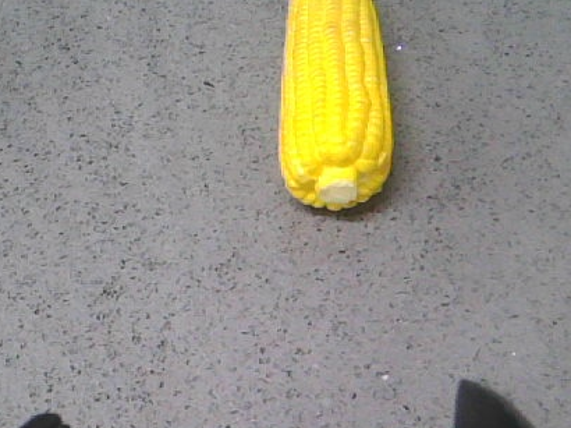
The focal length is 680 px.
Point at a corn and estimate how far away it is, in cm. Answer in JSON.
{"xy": [334, 137], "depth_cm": 28.5}
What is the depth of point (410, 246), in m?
0.31
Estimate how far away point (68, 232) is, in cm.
31.6
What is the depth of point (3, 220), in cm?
32.0
